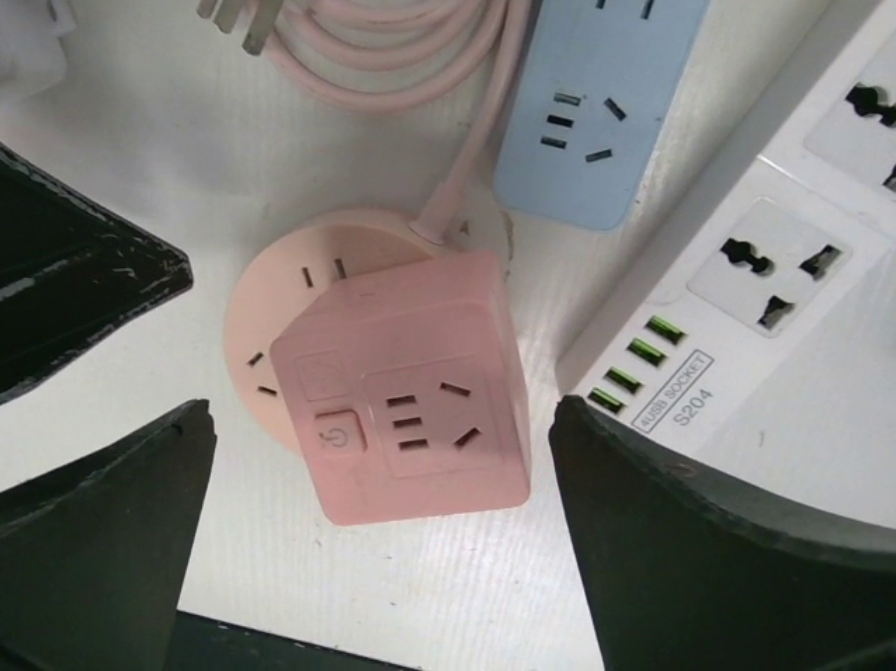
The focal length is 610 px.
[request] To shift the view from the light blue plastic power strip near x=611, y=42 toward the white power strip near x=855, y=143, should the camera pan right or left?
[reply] Right
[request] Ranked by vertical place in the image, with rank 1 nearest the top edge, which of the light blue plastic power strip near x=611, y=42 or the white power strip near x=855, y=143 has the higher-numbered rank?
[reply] The white power strip
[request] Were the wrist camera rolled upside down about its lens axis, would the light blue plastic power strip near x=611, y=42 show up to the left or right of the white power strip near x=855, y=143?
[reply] Right
